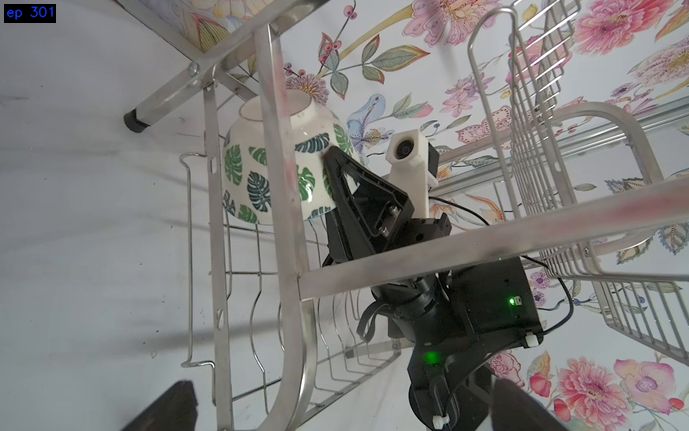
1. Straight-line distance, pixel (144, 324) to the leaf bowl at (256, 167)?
About 5.5 in
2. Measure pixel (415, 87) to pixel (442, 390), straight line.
About 17.1 in
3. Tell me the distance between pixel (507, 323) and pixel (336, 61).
About 15.0 in
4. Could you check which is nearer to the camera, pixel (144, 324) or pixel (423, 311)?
Pixel (144, 324)
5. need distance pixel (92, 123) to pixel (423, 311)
About 11.7 in
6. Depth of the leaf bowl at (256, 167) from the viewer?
About 8.0 in
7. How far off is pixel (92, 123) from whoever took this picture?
About 9.2 in
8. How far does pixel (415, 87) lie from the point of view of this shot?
About 20.7 in
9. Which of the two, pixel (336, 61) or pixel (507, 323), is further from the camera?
Pixel (336, 61)
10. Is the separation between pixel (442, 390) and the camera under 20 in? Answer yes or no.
Yes
